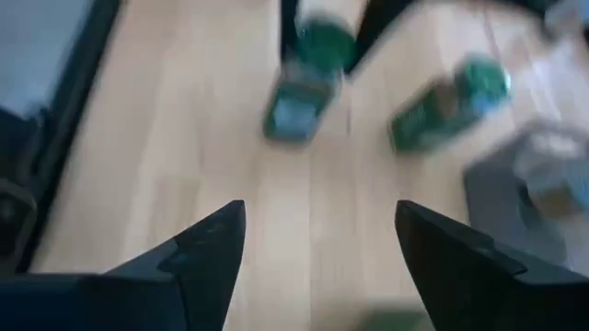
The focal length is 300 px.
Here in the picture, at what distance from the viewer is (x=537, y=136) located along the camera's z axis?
268mm

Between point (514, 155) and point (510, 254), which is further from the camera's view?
point (514, 155)

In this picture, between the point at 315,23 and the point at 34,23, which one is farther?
the point at 34,23

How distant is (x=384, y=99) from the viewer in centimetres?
33.6

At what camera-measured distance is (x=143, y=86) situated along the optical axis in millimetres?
262

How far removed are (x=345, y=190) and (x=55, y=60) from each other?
10.78 inches

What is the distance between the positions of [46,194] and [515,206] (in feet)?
1.189

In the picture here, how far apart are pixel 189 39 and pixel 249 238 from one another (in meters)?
0.205

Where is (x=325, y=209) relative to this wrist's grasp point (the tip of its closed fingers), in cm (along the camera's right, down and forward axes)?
(1.7, 2.0, 15.6)

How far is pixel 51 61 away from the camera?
24.9cm

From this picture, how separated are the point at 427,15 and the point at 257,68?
284 millimetres

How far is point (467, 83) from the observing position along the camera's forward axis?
22.2cm

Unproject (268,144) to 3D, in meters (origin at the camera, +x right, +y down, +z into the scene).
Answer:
(-0.024, -0.019, 0.274)

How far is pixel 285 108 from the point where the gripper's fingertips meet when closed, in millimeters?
140

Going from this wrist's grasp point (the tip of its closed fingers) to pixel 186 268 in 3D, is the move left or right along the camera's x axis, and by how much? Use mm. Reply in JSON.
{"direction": "left", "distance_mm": 33}

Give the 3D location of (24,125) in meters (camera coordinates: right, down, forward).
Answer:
(-0.202, -0.030, 0.222)

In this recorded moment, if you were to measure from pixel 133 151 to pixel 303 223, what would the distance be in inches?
5.88

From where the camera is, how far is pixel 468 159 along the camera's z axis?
13.22 inches

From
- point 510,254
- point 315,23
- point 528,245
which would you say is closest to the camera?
point 510,254

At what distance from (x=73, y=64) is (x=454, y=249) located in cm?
30.7

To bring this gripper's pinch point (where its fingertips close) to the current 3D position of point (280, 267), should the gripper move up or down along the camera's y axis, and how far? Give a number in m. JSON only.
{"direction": "down", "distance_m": 0.061}

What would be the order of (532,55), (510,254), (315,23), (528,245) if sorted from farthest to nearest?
(532,55), (528,245), (315,23), (510,254)

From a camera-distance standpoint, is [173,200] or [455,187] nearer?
[173,200]

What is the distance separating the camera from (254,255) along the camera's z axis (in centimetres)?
23.3

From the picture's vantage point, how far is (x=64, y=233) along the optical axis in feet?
0.667

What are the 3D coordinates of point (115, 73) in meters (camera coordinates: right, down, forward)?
(-0.157, -0.081, 0.260)

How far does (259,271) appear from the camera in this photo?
22.9 centimetres
